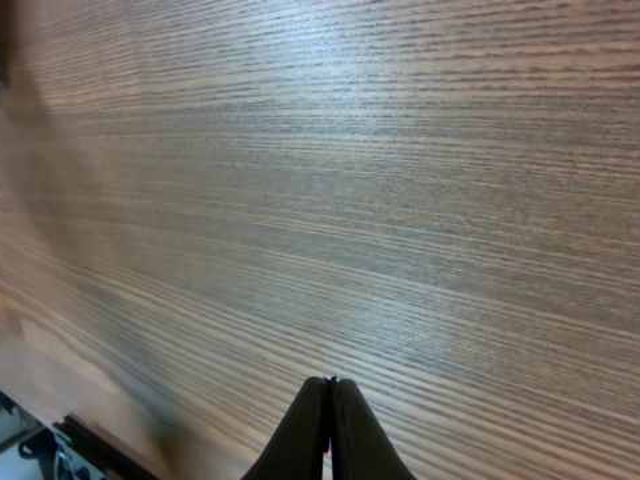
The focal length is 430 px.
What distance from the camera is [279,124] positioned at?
8.49 inches

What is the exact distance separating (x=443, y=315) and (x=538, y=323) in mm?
39

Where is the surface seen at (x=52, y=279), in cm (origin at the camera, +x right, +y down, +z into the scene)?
(-26.3, 3.9, 42.9)

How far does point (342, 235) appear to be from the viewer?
0.212m

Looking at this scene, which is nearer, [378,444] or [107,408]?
[378,444]

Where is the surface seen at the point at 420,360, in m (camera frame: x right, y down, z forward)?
(0.049, 0.058, 0.207)

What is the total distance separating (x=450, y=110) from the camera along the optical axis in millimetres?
166

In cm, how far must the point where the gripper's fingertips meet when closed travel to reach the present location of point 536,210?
11.1

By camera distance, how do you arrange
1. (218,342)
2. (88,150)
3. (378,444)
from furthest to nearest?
(88,150) > (218,342) > (378,444)

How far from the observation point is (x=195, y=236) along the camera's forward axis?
0.279m

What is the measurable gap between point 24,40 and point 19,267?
0.816 feet

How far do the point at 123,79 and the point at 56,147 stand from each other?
0.116m

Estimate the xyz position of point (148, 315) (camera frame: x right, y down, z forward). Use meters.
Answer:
(-0.134, 0.059, 0.342)

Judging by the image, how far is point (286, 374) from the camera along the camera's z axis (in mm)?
266

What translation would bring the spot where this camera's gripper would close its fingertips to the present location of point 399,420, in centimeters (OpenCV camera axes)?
(4.0, 6.0, 13.0)

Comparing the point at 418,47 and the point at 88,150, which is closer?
the point at 418,47

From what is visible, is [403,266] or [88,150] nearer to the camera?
[403,266]

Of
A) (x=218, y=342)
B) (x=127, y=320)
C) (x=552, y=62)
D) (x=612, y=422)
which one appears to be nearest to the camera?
(x=552, y=62)

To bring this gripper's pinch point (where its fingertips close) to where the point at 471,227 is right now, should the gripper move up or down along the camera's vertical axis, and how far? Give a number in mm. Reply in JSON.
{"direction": "up", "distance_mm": 40}

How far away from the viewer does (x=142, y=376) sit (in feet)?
1.243

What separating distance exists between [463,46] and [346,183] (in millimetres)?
76

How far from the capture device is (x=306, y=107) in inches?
8.03

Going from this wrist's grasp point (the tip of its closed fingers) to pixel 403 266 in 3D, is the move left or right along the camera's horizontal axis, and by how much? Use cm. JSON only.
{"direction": "right", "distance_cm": 3.6}

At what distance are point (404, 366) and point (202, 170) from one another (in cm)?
15.9

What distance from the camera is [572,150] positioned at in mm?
146

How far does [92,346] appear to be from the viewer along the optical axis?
0.419 metres

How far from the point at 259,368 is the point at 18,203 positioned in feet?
1.028
